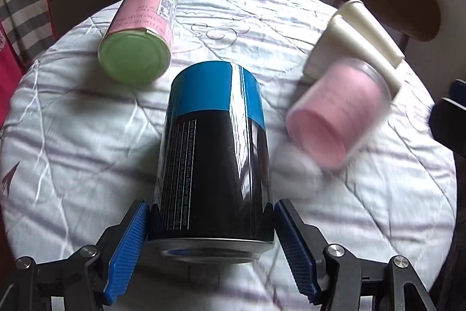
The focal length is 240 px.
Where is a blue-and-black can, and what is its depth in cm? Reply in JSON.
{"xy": [212, 213], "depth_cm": 9.4}
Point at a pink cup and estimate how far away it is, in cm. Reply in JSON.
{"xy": [330, 122], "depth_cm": 13.4}
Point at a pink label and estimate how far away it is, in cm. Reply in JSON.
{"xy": [149, 10], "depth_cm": 18.9}
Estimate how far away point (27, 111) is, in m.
0.199
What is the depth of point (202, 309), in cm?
11.6
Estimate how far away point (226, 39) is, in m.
0.257
